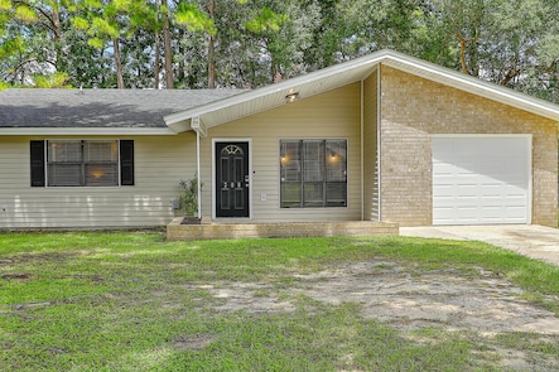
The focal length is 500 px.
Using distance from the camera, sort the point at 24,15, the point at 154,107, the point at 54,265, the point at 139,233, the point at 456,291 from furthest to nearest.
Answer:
the point at 24,15 > the point at 154,107 > the point at 139,233 > the point at 54,265 > the point at 456,291

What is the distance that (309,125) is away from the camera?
1189 centimetres

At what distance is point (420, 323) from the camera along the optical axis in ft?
12.3

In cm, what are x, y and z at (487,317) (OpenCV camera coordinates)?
(164, 104, 394)

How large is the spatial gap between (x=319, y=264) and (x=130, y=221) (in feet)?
20.6

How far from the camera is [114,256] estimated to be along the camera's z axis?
722 centimetres

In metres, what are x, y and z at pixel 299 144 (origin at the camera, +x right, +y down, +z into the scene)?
(0.48, -0.98, 11.94)

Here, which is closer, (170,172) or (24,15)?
(170,172)

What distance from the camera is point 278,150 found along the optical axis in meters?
11.8

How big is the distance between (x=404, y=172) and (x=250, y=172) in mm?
3549

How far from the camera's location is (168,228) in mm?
9077

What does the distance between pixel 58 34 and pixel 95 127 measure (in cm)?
1226

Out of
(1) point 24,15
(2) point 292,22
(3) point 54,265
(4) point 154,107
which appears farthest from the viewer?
(2) point 292,22

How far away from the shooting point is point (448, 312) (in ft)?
13.4

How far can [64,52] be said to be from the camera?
20.8 m

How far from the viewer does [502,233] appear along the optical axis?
374 inches

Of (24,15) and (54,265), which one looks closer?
(54,265)

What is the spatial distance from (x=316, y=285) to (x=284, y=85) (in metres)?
5.55

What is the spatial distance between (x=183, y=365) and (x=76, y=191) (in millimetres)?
9324

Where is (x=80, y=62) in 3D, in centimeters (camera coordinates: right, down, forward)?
(-836, -518, 2117)

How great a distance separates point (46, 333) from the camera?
3.48 metres

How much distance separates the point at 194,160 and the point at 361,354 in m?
9.07

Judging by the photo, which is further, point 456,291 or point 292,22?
point 292,22
